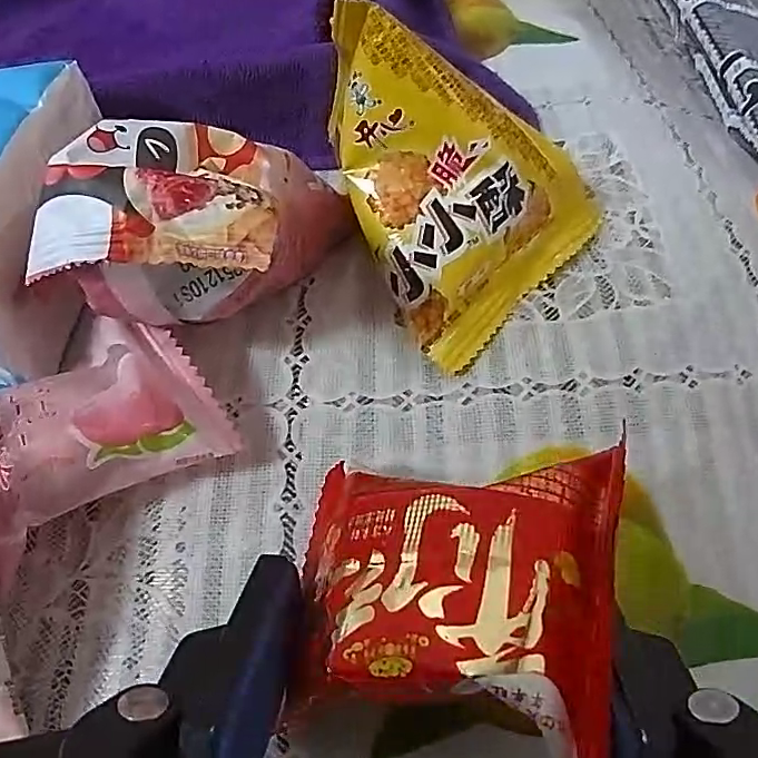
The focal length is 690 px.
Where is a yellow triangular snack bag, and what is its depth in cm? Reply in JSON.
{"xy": [460, 202], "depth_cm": 15.6}
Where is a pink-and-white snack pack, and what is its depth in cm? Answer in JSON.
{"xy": [181, 224], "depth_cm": 11.6}
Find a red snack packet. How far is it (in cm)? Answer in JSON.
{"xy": [465, 591], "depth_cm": 9.1}
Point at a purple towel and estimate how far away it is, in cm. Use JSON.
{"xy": [148, 1], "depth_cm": 29.5}
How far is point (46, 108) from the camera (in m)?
0.147
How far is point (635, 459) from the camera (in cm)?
14.8
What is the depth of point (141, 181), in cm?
11.6
